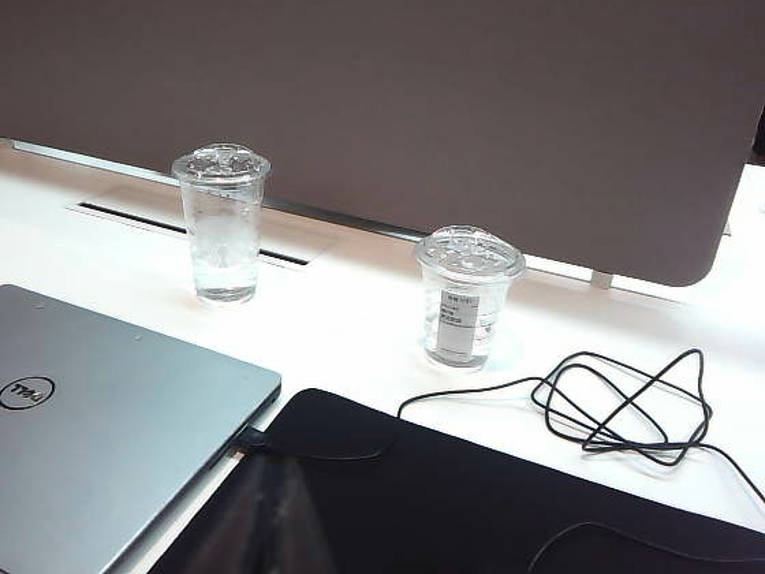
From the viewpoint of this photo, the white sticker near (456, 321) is 20.9 in away.
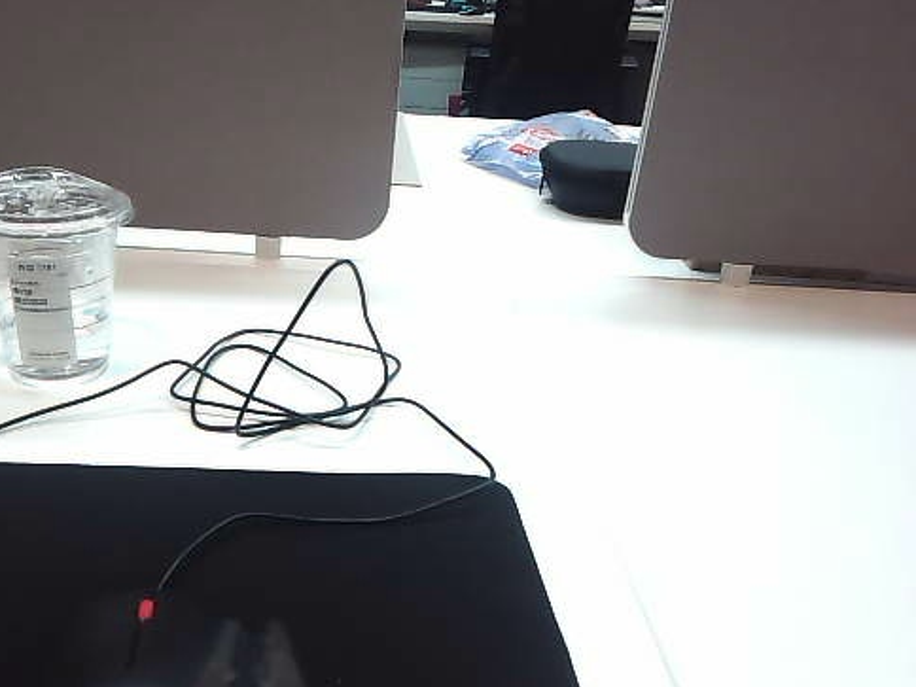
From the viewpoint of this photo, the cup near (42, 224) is 18.3 in away.
